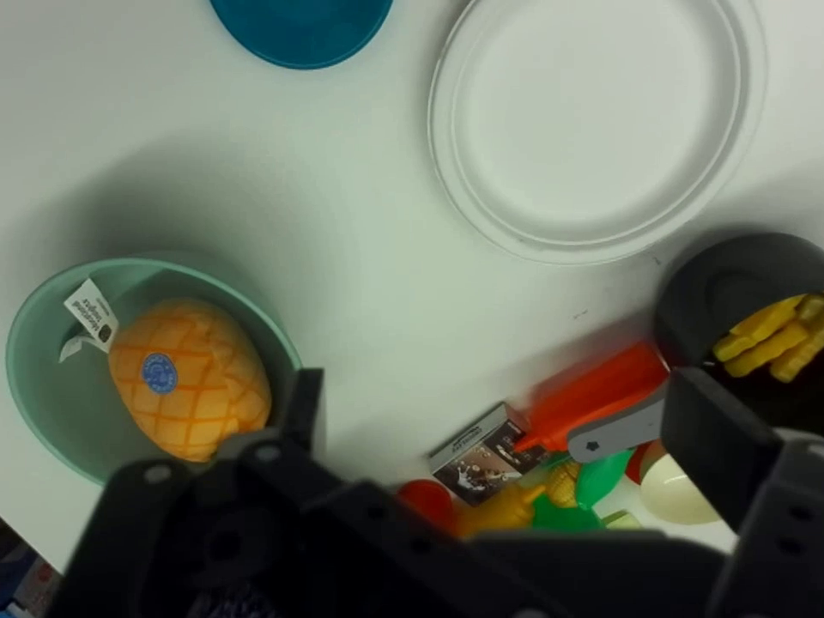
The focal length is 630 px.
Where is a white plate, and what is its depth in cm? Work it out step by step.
Pixel: (598, 93)
Edges: (429, 131), (753, 131)
Size in the image = 753 − 429 = 324 px
Physical size ≈ 17.6 cm
Distance = focal length × physical size ÷ size in the image = 630 × 17.6 ÷ 324 = 34.2 cm
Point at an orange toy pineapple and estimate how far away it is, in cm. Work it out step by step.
Pixel: (186, 370)
Edges: (131, 413), (250, 341)
Size in the image = √((250 − 131)² + (413 − 341)²) = 139 px
Physical size ≈ 7.8 cm
Distance = focal length × physical size ÷ size in the image = 630 × 7.8 ÷ 139 = 35.4 cm
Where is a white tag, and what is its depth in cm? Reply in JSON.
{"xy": [87, 305], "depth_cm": 35.7}
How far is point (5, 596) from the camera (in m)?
0.839
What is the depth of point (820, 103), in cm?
34.8
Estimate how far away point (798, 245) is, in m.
0.359
